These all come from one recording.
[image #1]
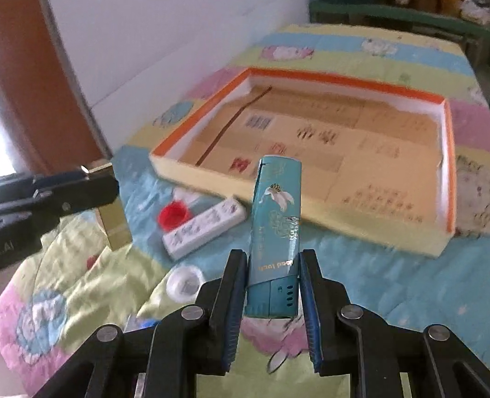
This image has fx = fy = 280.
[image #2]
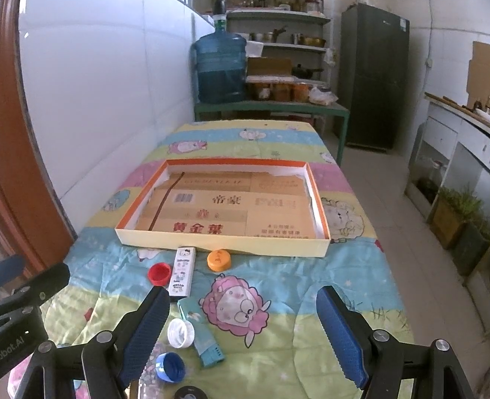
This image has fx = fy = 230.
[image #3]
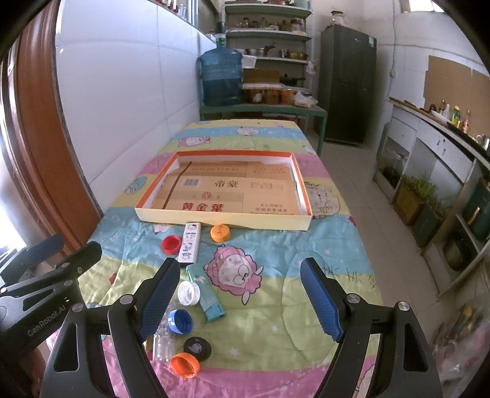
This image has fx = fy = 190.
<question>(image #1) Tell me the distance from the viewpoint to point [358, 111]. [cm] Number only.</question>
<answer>34</answer>
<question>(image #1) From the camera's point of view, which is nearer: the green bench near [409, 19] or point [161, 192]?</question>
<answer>point [161, 192]</answer>
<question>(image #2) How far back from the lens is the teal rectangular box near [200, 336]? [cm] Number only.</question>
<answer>19</answer>
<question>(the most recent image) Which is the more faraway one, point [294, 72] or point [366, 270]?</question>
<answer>point [294, 72]</answer>
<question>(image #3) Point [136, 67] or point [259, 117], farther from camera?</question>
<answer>point [259, 117]</answer>
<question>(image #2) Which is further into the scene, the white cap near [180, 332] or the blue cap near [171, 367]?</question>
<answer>white cap</answer>
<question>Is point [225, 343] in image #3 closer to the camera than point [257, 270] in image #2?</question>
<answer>yes</answer>
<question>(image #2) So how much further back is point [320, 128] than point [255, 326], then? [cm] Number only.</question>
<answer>198</answer>
